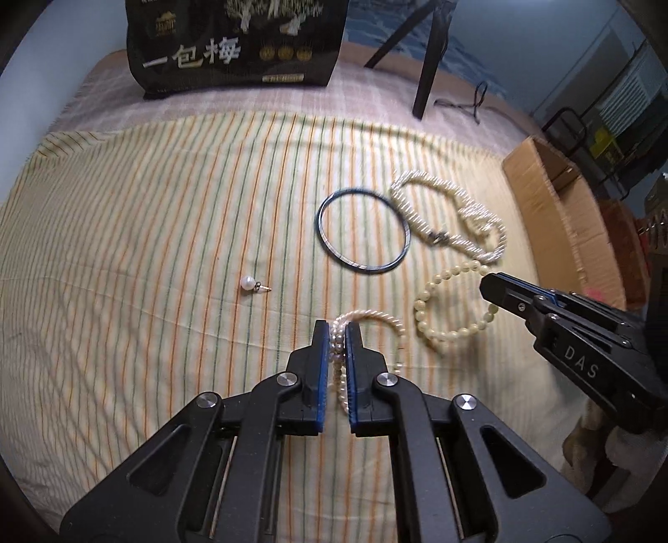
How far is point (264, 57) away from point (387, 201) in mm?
204

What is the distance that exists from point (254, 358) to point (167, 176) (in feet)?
0.509

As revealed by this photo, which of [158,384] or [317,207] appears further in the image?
[317,207]

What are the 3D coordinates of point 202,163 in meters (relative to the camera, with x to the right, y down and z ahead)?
(-0.106, -0.081, 0.176)

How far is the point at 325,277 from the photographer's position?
16.7 cm

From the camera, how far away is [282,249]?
168 millimetres

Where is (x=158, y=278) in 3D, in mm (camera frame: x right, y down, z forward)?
(-114, 10, 139)

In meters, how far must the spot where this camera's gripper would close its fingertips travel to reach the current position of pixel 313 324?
0.028

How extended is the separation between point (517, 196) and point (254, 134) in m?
0.297

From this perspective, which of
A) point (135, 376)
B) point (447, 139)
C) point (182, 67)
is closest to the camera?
point (135, 376)

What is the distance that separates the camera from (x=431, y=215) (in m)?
0.209

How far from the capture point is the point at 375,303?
0.552 feet

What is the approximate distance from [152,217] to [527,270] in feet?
1.126

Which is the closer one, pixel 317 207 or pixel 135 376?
pixel 135 376

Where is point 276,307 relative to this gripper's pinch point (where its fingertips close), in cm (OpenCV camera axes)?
(-3.5, -0.8, 2.4)

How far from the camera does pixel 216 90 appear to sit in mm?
217

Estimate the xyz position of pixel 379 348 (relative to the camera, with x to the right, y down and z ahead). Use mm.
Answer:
(29, 54, 158)

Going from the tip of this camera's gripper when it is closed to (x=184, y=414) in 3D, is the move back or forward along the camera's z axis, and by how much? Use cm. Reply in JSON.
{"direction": "back", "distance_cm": 7.9}

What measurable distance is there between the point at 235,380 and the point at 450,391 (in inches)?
5.70

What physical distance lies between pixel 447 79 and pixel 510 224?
0.334 metres

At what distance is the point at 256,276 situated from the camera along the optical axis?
0.158 meters

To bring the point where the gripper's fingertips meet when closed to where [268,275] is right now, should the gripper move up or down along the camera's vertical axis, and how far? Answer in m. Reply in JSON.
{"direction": "up", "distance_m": 0.027}

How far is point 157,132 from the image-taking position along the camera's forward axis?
174 millimetres

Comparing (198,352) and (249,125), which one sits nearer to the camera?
(198,352)

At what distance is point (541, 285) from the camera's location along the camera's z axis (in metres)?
0.211

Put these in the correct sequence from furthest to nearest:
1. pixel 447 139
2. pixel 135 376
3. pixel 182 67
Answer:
pixel 447 139
pixel 182 67
pixel 135 376

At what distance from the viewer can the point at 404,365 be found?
0.513 feet
